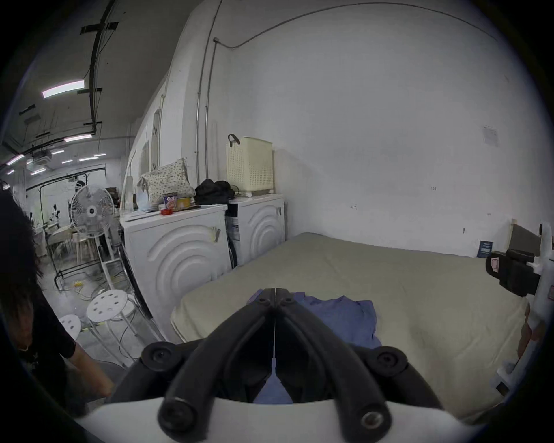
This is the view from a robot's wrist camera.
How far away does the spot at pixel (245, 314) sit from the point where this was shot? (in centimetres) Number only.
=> 7.7
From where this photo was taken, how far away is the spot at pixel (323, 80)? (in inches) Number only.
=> 41.9
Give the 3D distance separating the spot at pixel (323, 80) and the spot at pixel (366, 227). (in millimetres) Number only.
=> 1345
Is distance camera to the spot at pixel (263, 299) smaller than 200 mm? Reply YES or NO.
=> YES.
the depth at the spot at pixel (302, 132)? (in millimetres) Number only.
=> 1317
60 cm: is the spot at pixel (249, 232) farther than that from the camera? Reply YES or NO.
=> YES.
